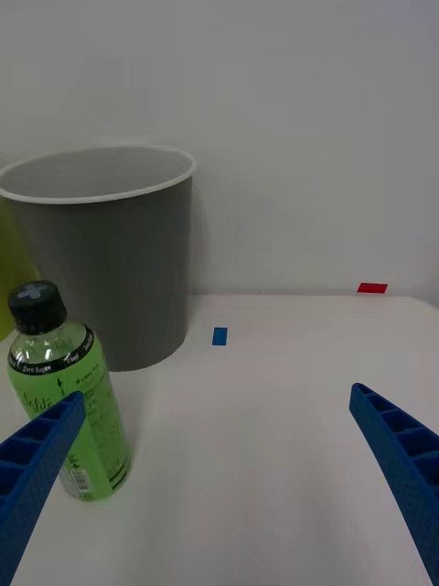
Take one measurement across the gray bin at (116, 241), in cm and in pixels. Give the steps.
True size ≈ 16.5 cm
Edge pixels: (32, 258), (187, 258)
Size in pixels = 187 - 32 = 155 px
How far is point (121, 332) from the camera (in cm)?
40.6
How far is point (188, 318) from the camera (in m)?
0.54
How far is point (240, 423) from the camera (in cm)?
38.6
